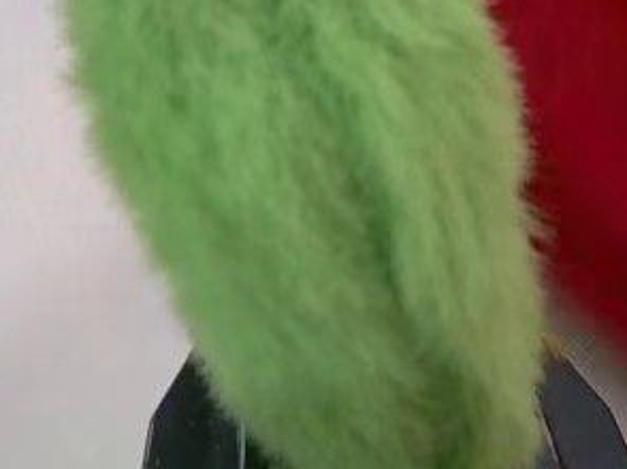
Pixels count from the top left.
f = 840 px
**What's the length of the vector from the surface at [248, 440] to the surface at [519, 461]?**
2.0 cm

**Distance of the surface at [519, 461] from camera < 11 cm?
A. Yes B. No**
A

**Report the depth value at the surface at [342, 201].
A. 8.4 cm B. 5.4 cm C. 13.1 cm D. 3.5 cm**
B

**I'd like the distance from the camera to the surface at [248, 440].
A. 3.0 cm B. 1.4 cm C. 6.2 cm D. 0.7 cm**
C

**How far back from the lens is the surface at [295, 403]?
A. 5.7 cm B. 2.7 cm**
A

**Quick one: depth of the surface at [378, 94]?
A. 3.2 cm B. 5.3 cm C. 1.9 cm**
B

